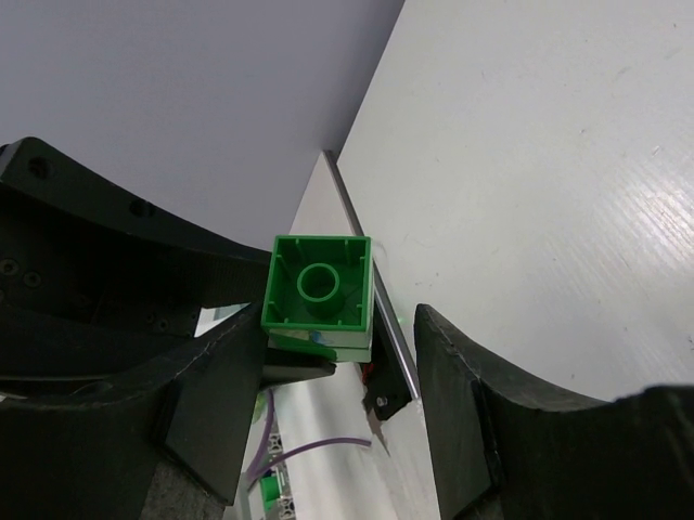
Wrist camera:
| fingertips to the plain green lego near (319, 295) | 1 centimetre |
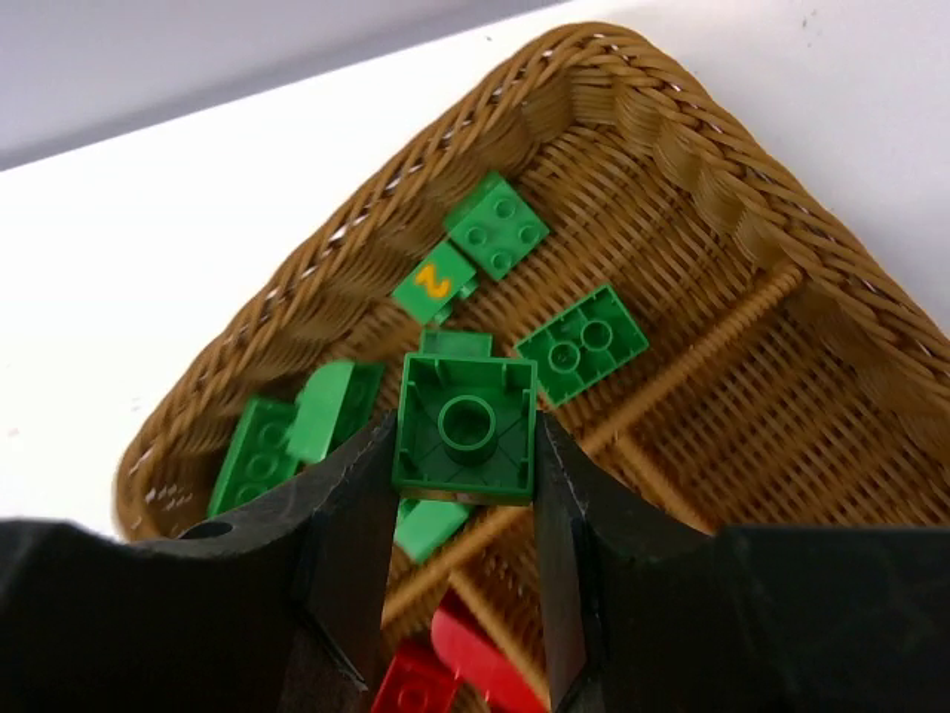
| fingertips to the plain green lego near (595, 334) | 11 centimetres |
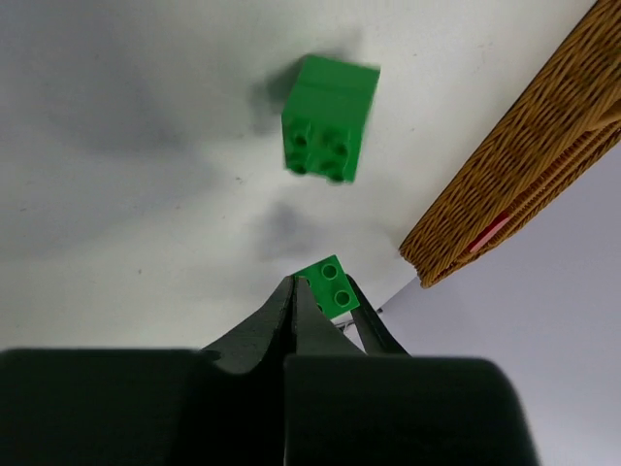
| fingertips to the small green lego near (331, 97) | 7 centimetres |
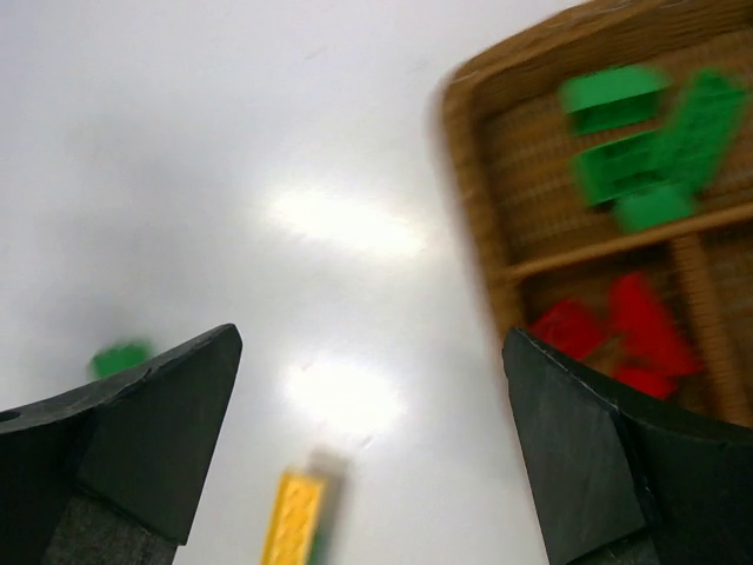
| fingertips to the brown woven wicker tray near (502, 159) | 20 centimetres |
